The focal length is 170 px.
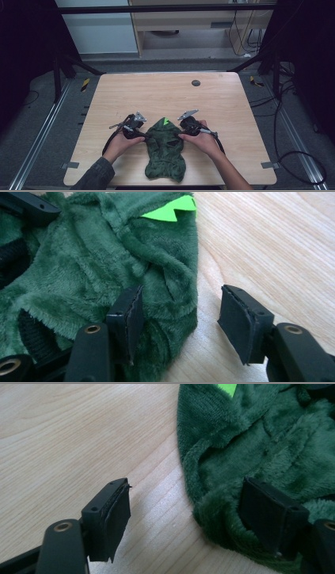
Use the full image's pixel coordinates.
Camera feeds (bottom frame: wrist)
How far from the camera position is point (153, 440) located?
0.134m

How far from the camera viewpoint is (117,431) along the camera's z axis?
0.450 feet

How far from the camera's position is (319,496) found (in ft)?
0.277

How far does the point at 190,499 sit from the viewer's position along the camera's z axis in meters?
0.118

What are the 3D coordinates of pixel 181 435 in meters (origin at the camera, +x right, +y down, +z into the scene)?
(0.010, -0.033, 0.129)

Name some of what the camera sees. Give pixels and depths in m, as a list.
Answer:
- fleece (254, 443): 0.124 m

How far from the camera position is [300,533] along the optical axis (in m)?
0.064

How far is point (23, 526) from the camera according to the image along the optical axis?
0.114 m

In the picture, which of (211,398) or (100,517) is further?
(211,398)

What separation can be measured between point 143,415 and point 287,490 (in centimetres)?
11.5

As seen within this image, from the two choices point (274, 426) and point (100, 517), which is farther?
point (274, 426)

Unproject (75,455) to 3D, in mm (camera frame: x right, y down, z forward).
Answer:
(-71, -18, 131)

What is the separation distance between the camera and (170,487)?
12.1 cm

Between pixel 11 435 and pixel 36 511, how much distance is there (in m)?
0.071

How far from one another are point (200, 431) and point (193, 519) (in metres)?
0.063

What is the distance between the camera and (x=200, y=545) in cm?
10.8

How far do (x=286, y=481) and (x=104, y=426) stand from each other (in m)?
0.131

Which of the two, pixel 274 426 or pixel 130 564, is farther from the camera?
pixel 274 426
